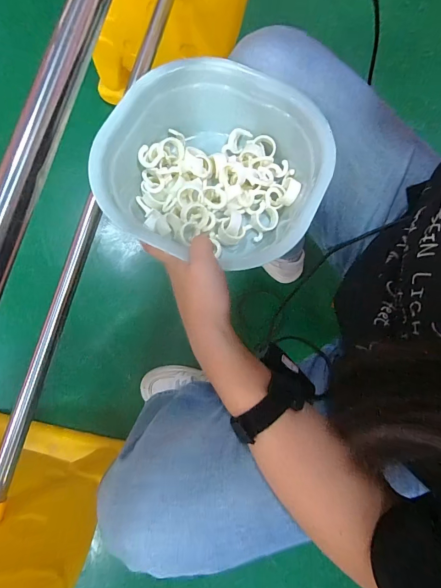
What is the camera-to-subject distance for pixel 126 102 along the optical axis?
1.257 feet

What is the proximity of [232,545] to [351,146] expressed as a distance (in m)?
0.438

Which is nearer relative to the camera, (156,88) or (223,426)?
(223,426)

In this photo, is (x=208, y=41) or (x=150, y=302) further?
(x=150, y=302)

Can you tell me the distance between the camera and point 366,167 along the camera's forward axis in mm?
420

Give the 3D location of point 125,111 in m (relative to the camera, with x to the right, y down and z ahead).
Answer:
(-0.105, -0.202, 0.383)

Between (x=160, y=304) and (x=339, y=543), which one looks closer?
(x=339, y=543)

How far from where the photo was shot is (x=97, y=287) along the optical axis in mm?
816

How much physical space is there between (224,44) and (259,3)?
0.303 feet

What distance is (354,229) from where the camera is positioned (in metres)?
0.467

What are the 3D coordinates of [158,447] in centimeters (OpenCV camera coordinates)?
(-5.8, 14.4, 32.9)

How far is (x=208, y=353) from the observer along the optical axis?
0.314 meters

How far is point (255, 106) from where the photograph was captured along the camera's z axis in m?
0.417

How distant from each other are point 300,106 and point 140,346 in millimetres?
645

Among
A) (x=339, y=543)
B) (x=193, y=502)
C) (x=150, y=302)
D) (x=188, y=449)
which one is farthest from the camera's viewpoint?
(x=150, y=302)

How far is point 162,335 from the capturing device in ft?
2.871

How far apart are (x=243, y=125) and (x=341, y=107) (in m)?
0.119

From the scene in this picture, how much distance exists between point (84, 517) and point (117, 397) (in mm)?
365

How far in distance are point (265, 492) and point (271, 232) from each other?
278 mm

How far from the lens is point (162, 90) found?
401mm

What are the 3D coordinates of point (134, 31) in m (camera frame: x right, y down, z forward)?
(-0.172, -0.524, 0.690)

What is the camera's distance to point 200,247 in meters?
0.324

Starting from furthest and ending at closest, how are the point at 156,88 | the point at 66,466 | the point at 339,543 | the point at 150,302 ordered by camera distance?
the point at 150,302
the point at 66,466
the point at 156,88
the point at 339,543
